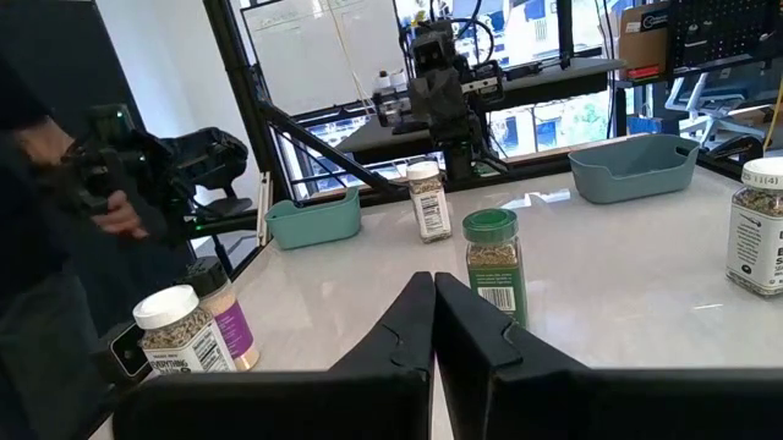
Compared with the jaws, the green-lidded jar seen at (491,226) is further to the right in the image.
Relative to the gripper's fingertips, the more distant of the white-lidded jar seen at (184,344) and the white-capped jar seen at (754,260) is the white-capped jar.
In image terms, the vertical direction the green-lidded jar seen at (491,226) must move to reach the white-lidded jar seen at (184,344) is down.
